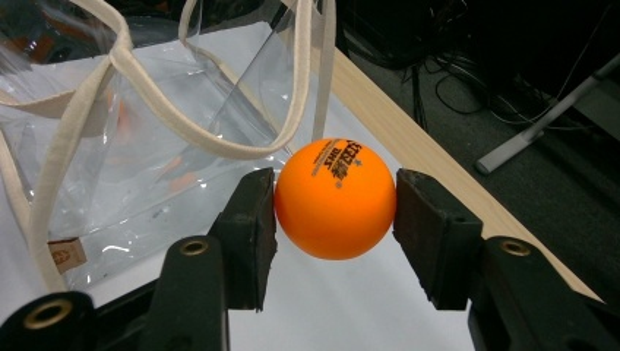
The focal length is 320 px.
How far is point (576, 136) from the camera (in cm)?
154.6
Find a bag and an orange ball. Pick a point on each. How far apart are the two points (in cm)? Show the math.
Bag: at (141, 126), depth ≈ 34.3 cm
Orange ball: at (334, 199), depth ≈ 8.5 cm
Difference in the image plane ≈ 19.8 cm
Depth difference = 34.3 - 8.5 = 25.8 cm
Straight-line distance = sqrt(difference in the image plane^2 + depth difference^2) = sqrt(19.8^2 + 25.8^2) = 32.5 cm
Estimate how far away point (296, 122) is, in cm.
16.5
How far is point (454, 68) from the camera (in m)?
1.67
